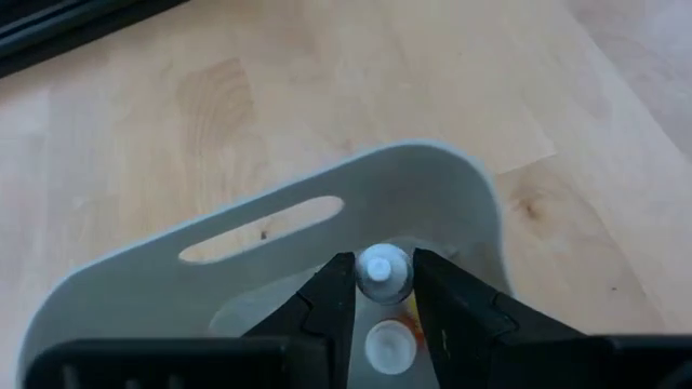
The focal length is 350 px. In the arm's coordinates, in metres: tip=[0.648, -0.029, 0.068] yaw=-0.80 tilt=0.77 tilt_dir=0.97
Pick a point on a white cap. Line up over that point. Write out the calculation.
White cap: at (390, 339)
Going straight down, the gripper lands at: (393, 285)
Gap right in the image ≈ 0.001 m
Gap up in the image ≈ -0.023 m
Image right, in the arm's axes = (cos(yaw), sin(yaw)) = (cos(-0.80), sin(-0.80)) = (0.697, -0.717)
Image up, in the arm's axes = (-sin(yaw), cos(yaw)) = (0.717, 0.697)
Move = gap right * image right + gap up * image up = 0.001 * (0.697, -0.717) + (-0.023) * (0.717, 0.697) = (-0.016, -0.017) m
New position = tip + move = (0.648, -0.029) + (-0.016, -0.017) = (0.632, -0.046) m
Length of the move = sqrt((-0.016)^2 + (-0.017)^2) = 0.023 m
Already lined up (within 0.02 m)? 0.023 >= 0.02, so no
